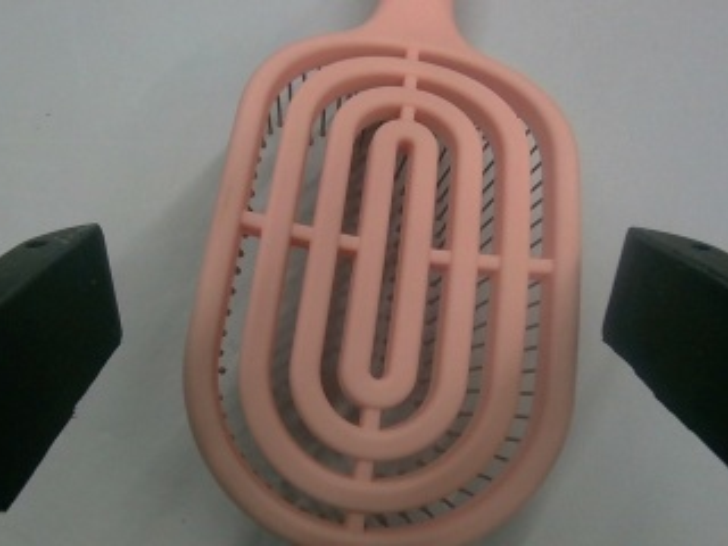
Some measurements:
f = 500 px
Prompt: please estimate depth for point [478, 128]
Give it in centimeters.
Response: about 11.8 centimeters

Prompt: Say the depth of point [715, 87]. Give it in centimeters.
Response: about 15.6 centimeters

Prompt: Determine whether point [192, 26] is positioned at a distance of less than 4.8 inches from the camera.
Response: no

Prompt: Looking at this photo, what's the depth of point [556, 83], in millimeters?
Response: about 154 millimeters

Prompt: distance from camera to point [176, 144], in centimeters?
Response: about 14.3 centimeters

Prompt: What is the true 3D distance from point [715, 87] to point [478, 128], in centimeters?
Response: about 9.2 centimeters

